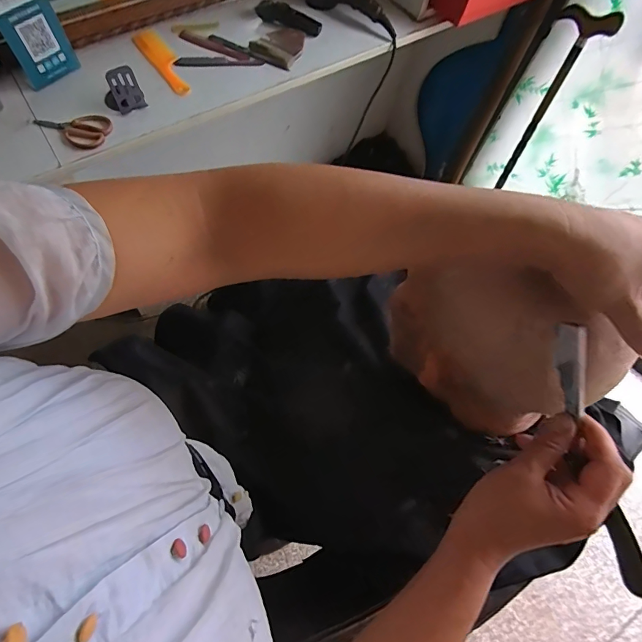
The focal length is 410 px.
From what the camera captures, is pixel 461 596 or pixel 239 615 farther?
pixel 461 596

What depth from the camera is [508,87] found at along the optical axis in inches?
54.61

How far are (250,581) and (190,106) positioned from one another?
963mm

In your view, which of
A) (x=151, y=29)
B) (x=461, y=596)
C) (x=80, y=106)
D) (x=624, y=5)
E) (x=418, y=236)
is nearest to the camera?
(x=418, y=236)

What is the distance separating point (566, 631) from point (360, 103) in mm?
1555

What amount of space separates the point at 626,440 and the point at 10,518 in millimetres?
638

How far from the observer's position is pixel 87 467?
0.627ft

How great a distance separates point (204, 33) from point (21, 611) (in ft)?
4.16

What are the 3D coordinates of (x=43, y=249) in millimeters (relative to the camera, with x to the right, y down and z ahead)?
(-122, -31, 166)

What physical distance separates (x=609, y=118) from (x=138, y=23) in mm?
1308

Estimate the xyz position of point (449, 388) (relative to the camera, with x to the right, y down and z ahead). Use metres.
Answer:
(0.119, 0.067, 0.412)

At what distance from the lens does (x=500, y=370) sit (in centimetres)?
34.6

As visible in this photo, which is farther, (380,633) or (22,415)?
(380,633)

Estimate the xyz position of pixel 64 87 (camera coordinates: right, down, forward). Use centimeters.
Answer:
(-57.0, -51.3, 85.6)

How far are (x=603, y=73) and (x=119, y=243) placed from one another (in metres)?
1.48

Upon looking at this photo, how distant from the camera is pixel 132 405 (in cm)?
24.3

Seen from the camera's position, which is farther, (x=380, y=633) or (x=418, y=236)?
(x=380, y=633)

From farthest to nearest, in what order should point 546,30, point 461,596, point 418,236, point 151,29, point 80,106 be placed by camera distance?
point 546,30, point 151,29, point 80,106, point 461,596, point 418,236

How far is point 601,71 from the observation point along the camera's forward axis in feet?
4.07

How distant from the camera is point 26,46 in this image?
0.80 meters

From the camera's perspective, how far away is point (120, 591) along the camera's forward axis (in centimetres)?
17.3

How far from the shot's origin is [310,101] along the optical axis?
1.08 m

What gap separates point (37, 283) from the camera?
169mm
